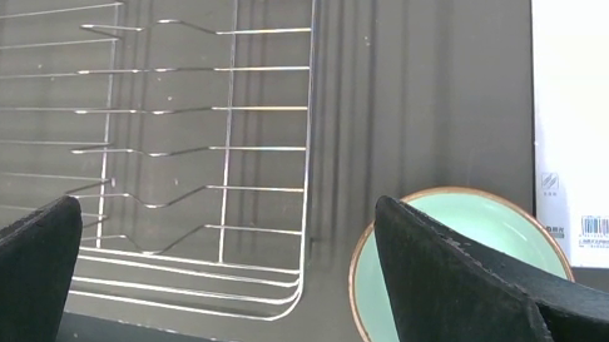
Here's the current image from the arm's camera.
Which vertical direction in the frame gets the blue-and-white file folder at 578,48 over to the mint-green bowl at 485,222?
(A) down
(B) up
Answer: (A) down
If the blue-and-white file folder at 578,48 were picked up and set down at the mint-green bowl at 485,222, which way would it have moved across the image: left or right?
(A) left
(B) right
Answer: (A) left
